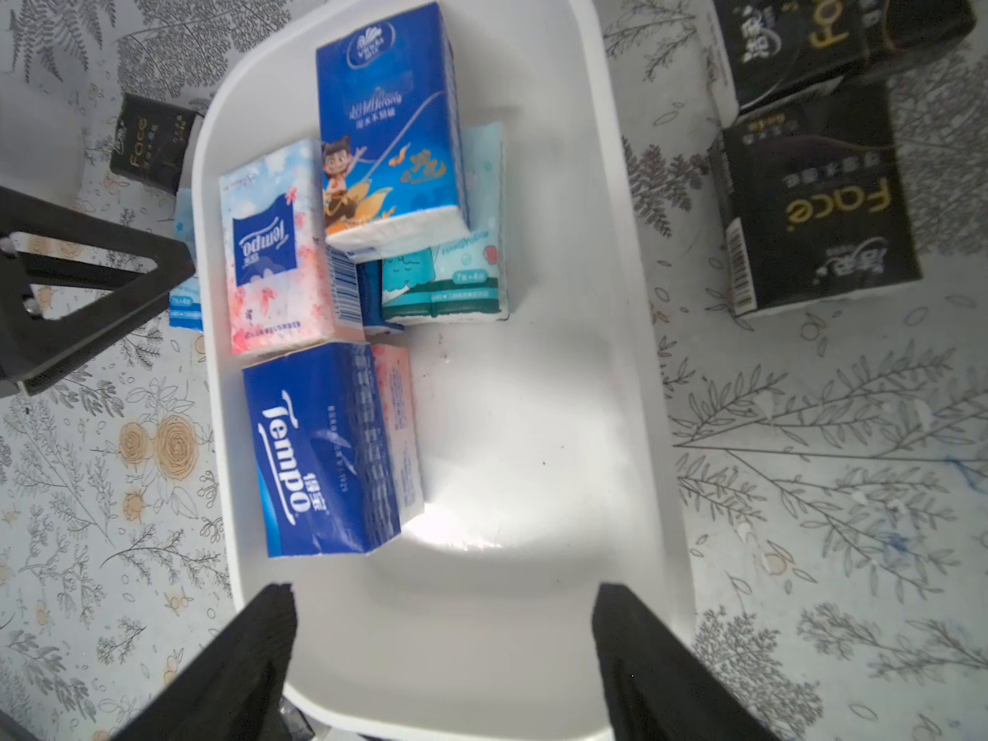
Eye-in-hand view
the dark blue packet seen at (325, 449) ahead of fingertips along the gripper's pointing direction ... 6 centimetres
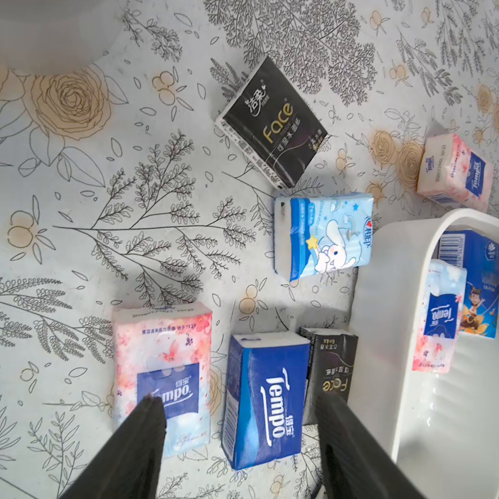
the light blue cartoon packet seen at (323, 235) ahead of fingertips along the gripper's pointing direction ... 11 centimetres
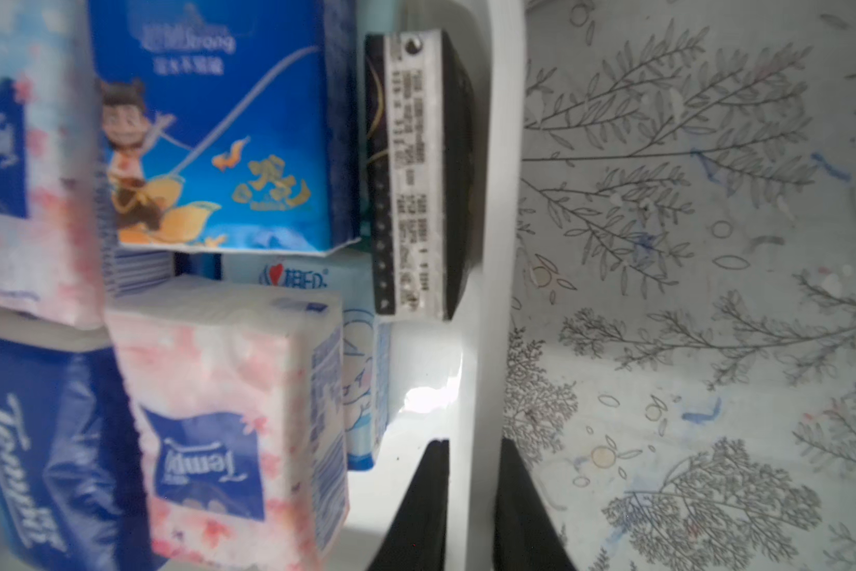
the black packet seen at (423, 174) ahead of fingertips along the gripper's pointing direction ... 2 centimetres
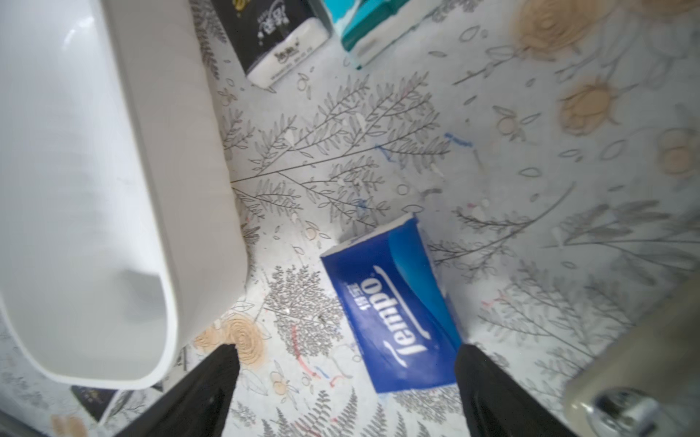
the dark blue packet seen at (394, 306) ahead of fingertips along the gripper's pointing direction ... 2 centimetres
